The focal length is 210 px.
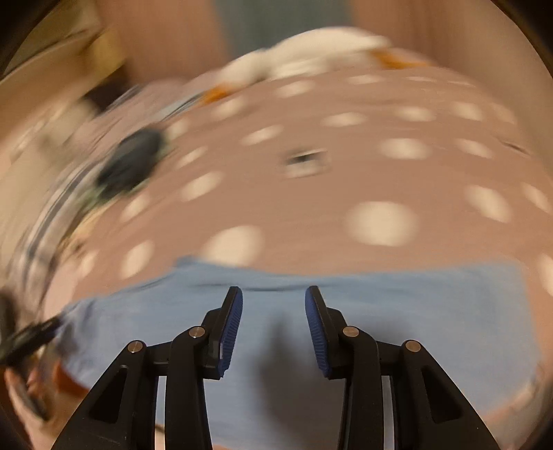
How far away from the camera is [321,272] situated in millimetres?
222

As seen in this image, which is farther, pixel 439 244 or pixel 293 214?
pixel 293 214

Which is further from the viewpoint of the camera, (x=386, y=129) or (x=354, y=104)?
(x=354, y=104)

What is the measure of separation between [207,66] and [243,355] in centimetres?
152.9

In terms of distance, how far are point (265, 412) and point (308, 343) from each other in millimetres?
80

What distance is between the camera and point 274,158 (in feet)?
1.259

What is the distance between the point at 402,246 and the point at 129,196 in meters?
0.624

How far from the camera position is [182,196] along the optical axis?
0.392 metres

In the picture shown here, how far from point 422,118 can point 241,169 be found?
0.450 m

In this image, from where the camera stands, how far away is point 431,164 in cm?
27.4

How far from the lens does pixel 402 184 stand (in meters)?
0.266

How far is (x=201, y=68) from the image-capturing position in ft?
3.306

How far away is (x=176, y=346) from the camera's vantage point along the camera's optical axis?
2.69 inches

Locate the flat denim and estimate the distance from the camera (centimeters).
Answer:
[414, 311], 16.5 centimeters

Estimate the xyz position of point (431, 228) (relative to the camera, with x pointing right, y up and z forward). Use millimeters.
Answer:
(191, 12, 212)

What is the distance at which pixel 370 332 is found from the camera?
0.169 meters

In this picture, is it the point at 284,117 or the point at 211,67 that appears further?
the point at 211,67

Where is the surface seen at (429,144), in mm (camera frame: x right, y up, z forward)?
(296, 180, 305)
